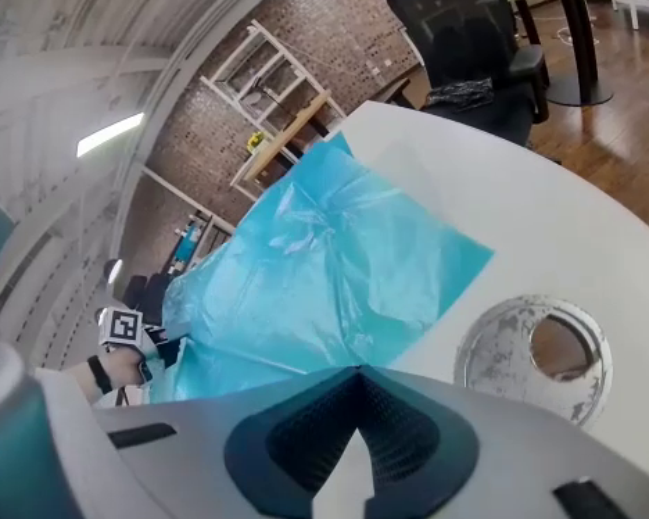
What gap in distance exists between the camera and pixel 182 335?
38.7cm

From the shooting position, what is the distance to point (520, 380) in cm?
5.6

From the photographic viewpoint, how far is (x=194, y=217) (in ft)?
8.609

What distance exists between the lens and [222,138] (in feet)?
10.641

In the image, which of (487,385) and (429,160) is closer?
(487,385)

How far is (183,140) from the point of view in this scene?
10.412 ft

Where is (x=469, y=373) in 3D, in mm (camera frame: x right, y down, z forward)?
(65, 54, 75)

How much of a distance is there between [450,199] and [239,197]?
4.495m

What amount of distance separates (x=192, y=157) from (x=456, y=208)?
14.862 ft

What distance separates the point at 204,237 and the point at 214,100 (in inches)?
93.61

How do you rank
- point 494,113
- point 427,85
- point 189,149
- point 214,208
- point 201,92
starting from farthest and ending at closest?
point 214,208 → point 189,149 → point 201,92 → point 427,85 → point 494,113

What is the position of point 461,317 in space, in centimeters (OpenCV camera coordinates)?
(6.8, 3.0, 9.0)

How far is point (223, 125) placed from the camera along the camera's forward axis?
3105 mm

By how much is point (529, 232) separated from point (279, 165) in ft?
13.654

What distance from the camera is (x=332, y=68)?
2.607m

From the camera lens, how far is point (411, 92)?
2.174 m

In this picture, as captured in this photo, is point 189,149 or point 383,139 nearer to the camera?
point 383,139
